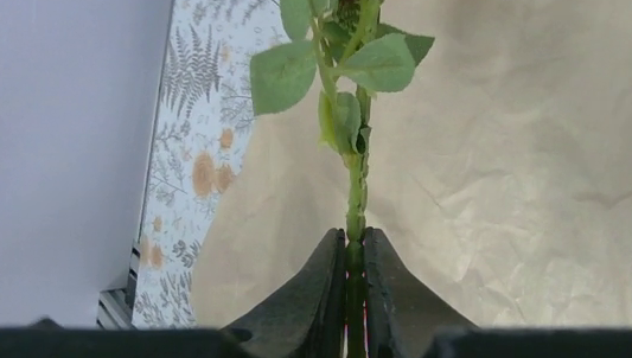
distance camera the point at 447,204 ~11.7 in
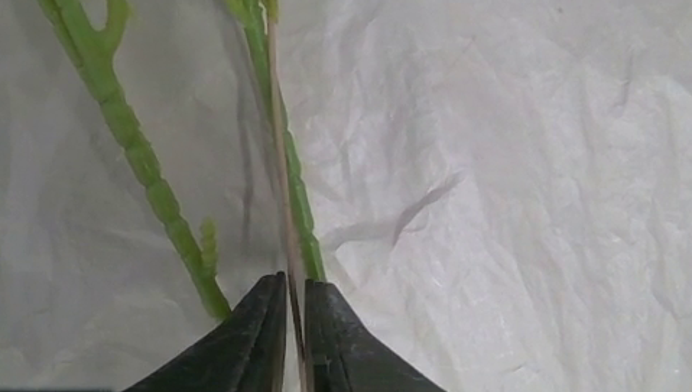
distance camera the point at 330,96 ~5.9 in
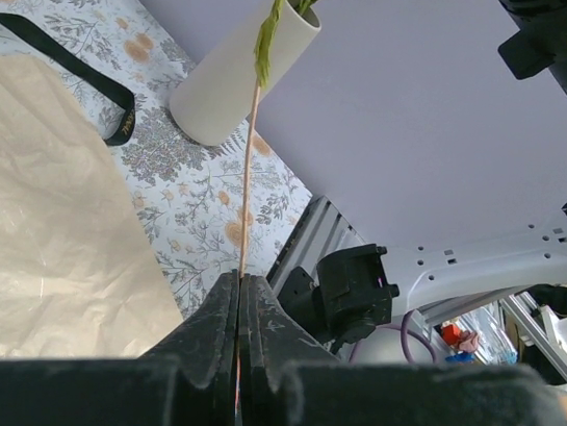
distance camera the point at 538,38 ~10.2 in
